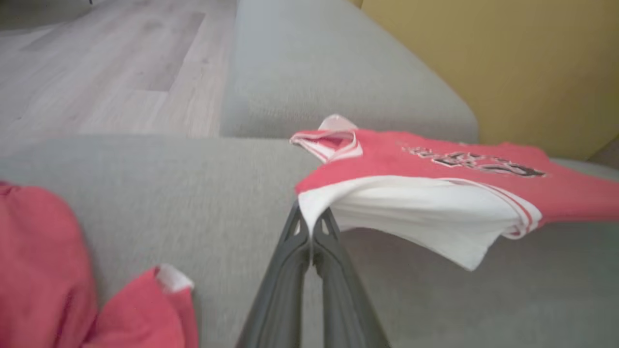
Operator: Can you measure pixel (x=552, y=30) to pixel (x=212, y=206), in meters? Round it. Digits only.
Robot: 0.67
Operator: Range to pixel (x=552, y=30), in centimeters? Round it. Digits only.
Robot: 42
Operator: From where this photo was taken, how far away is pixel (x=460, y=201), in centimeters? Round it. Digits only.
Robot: 12
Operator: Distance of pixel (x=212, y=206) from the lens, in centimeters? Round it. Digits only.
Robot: 20
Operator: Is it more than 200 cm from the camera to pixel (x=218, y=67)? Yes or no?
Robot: No
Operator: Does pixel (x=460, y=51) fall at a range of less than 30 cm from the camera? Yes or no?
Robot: No
